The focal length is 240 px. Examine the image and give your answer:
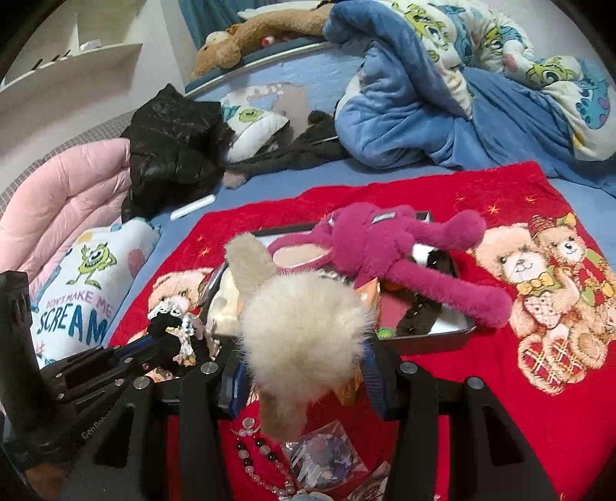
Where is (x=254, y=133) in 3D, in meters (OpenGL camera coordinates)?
(-0.224, 0.536, -0.874)

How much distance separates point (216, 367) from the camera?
7.4 centimetres

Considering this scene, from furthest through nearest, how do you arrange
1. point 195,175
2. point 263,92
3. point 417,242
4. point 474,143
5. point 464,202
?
point 263,92, point 195,175, point 474,143, point 464,202, point 417,242

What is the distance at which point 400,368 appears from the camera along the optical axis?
73 mm

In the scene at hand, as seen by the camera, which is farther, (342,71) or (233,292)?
(342,71)

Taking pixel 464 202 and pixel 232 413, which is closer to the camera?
pixel 232 413

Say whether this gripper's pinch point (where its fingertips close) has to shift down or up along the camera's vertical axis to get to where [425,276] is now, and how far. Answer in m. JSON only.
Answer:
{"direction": "up", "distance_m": 0.023}

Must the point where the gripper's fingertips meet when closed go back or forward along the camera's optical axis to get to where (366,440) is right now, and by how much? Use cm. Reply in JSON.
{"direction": "forward", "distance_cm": 2.8}

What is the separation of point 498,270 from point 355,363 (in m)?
0.29

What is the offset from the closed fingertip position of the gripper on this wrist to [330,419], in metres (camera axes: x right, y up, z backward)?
(0.020, -0.109, -0.053)

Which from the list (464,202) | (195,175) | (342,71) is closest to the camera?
(464,202)

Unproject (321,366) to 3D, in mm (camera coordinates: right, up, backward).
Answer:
(5, -36, -75)

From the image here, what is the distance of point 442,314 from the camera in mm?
227

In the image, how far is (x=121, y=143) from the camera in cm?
64.6

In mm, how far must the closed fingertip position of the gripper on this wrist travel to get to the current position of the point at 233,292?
163

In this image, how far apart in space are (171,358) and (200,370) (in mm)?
105

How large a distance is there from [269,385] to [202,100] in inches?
53.04

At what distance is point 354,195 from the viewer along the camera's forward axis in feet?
1.56

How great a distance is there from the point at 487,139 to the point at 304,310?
670mm

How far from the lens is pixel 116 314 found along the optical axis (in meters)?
0.40

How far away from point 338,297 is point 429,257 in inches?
8.72

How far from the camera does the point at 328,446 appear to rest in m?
0.16

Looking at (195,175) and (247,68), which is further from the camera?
(247,68)

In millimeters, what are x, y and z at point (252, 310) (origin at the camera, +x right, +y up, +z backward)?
(-22, -19, -90)

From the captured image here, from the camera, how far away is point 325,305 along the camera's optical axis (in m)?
0.08

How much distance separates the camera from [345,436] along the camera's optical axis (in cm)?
16.5

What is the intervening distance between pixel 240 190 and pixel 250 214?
26.5 centimetres
